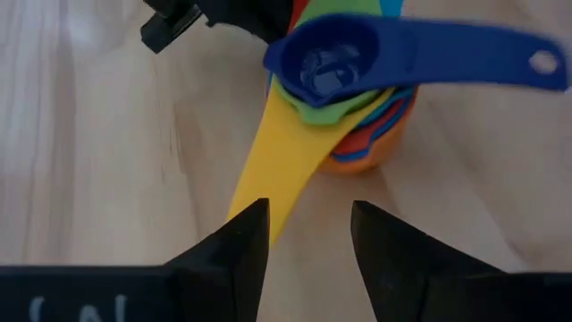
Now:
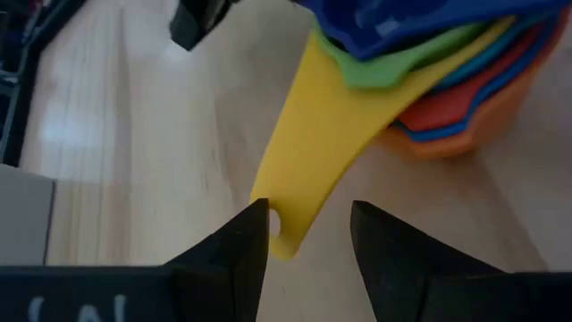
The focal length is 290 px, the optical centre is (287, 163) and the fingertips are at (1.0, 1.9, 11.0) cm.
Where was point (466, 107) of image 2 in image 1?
[368, 141]
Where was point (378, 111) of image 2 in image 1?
[324, 141]
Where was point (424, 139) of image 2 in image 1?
[343, 161]
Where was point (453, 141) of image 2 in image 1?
[360, 162]
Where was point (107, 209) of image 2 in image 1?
[40, 202]
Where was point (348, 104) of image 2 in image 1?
[304, 135]
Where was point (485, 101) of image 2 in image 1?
[378, 137]
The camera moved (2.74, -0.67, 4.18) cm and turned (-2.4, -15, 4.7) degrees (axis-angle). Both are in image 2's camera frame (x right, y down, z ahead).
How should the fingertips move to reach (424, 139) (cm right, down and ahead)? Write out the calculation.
Same point in image 1: (343, 161)
Lens distortion: small, but the parallax is too slight for a reliable depth
Depth by eye ≈ 10.2 cm
Right of the camera = (x − centre x) × depth ÷ focal length = (424 − 287) × 10.2 ÷ 290 = 4.8 cm
Down from the camera = (y − centre y) × depth ÷ focal length = (139 − 163) × 10.2 ÷ 290 = -0.8 cm
Offset = (right, down, depth) − fingertips = (4.8, -0.8, 10.2) − (1.0, 1.9, 11.0) = (3.8, -2.7, -0.8) cm
If I closed now, would that point be between the fingertips? no
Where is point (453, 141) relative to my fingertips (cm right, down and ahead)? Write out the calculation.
Same point in image 1: (360, 162)
Lens distortion: small
Without the rotation = (360, 162) rotated by (2.4, 15, -4.7) degrees = (448, 139)
Shift in x = 448 − 453 = -5 px, too small to triangulate
Depth by eye ≈ 9.7 cm
Right of the camera = (x − centre x) × depth ÷ focal length = (453 − 287) × 9.7 ÷ 290 = 5.6 cm
Down from the camera = (y − centre y) × depth ÷ focal length = (141 − 163) × 9.7 ÷ 290 = -0.7 cm
Offset = (right, down, depth) − fingertips = (5.6, -0.7, 9.7) − (1.0, 1.9, 11.0) = (4.6, -2.6, -1.3) cm
If I closed now, would that point be between the fingertips? no
